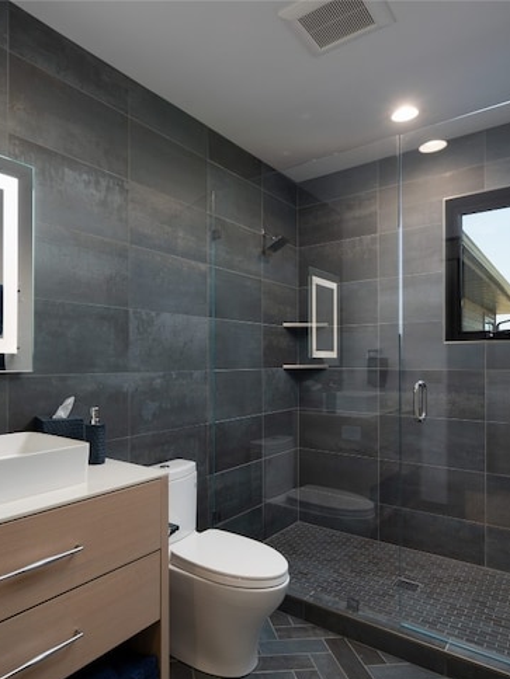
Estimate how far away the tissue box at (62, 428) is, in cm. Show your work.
Endpoints: (31, 424), (85, 429)
Physical size ≈ 20.9 cm
Size in the image = sqrt((85 - 31)^2 + (429 - 424)^2) = 54 px
Focal length ≈ 440 px
Distance from the camera = focal length * physical size / size in the image = 440 * 20.9 / 54 = 170.3 cm
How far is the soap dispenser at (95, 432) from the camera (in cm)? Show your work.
Endpoints: (95, 405), (96, 465)
Physical size ≈ 23.0 cm
Size in the image = sqrt((96 - 95)^2 + (465 - 405)^2) = 60 px
Distance from the camera = focal length * physical size / size in the image = 440 * 23.0 / 60 = 168.7 cm
